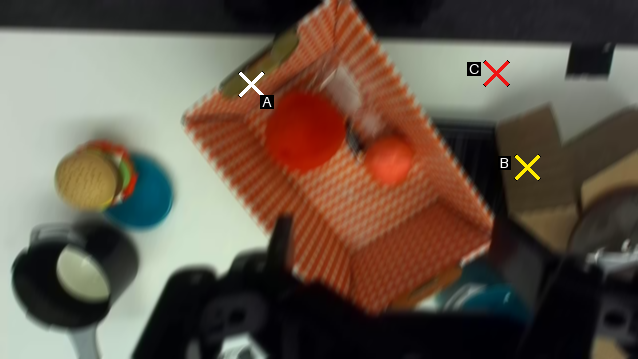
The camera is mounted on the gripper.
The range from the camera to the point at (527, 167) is 38.2 cm.
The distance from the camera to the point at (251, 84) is 29.5 cm.
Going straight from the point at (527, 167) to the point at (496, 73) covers 12.5 cm.
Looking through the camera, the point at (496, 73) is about 43.4 cm away.
